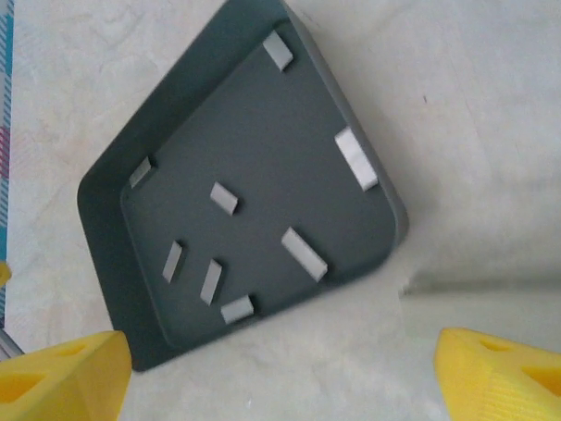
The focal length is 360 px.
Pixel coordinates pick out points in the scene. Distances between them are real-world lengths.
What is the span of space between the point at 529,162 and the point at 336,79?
0.375ft

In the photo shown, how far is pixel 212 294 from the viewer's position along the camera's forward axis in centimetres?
29.5

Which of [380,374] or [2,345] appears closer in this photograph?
[380,374]

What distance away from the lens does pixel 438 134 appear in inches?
7.54

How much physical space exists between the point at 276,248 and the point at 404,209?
0.316ft

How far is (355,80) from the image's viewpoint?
217mm

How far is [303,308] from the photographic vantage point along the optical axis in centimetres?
24.9

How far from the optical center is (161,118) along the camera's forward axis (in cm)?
29.6

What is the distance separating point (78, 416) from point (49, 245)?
0.491 meters

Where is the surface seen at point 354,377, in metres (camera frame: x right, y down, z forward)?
(0.046, 0.105, 0.228)

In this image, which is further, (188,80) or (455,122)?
(188,80)

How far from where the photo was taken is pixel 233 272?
0.284 m

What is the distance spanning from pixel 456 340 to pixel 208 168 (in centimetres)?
24.2

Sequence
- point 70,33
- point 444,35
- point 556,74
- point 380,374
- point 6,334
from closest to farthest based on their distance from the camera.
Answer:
point 556,74 → point 444,35 → point 380,374 → point 70,33 → point 6,334

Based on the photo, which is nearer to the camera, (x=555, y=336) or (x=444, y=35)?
(x=555, y=336)

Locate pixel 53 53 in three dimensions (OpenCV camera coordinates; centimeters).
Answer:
(-28.7, -19.9, 45.2)

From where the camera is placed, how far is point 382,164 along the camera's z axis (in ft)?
0.687

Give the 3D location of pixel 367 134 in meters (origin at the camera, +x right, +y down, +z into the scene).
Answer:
(0.051, -0.044, 0.214)

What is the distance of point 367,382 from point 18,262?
0.565 meters

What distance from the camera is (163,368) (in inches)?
13.57

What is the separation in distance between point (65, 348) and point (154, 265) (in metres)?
0.276

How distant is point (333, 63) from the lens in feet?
0.737

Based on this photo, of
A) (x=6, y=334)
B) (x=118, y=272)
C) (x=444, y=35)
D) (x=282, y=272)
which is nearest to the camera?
(x=444, y=35)
